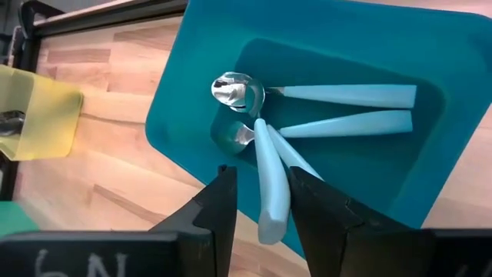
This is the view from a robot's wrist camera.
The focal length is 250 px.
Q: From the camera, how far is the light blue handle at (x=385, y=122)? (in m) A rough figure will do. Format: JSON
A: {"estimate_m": 0.16}
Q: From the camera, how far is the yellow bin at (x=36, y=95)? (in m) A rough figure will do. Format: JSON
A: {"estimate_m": 0.34}
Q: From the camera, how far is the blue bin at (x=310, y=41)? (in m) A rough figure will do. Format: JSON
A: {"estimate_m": 0.19}
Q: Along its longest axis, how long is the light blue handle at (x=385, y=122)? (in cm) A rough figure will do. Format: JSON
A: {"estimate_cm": 9}
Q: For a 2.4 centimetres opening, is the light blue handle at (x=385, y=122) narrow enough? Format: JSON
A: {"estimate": true}
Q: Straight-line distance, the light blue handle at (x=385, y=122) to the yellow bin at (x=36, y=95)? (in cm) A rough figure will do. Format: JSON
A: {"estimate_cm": 42}
